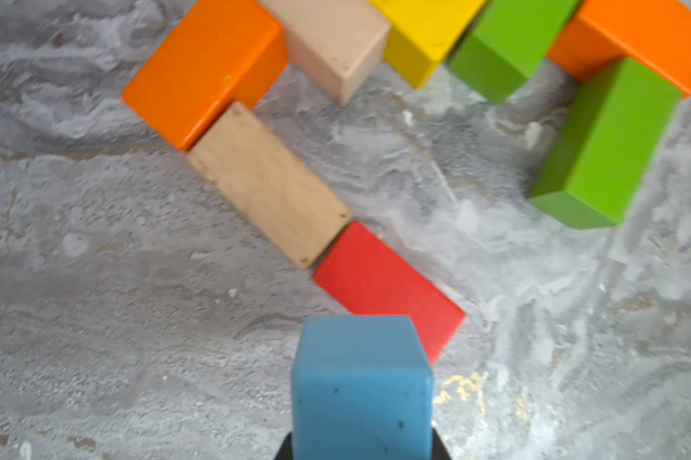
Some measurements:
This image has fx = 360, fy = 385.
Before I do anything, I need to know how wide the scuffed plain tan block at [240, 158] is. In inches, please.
1 in.
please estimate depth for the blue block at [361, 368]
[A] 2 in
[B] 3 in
[B]
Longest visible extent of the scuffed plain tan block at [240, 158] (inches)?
2 in.
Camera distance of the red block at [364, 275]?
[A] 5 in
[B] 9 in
[A]
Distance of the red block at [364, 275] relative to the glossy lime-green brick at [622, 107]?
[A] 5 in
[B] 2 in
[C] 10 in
[A]
